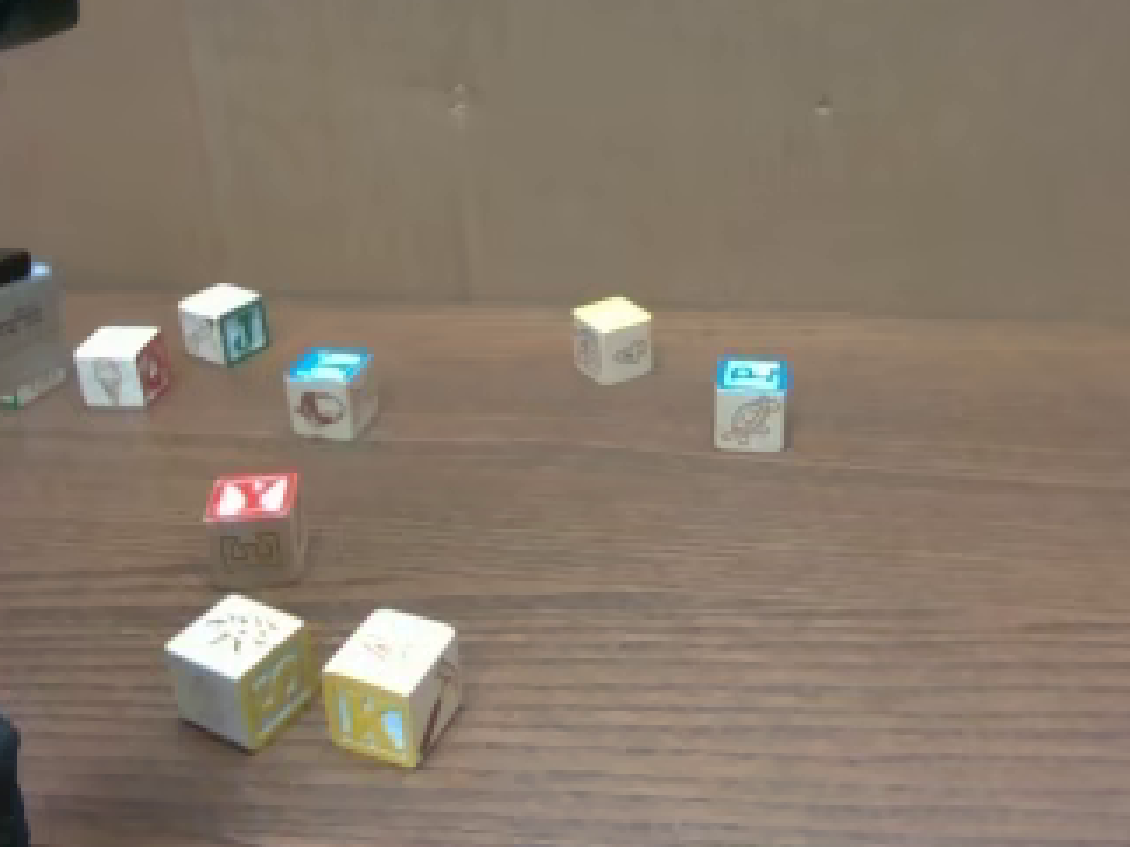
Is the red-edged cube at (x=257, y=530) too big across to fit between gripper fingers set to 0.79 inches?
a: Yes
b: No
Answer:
a
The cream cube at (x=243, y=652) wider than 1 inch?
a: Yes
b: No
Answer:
a
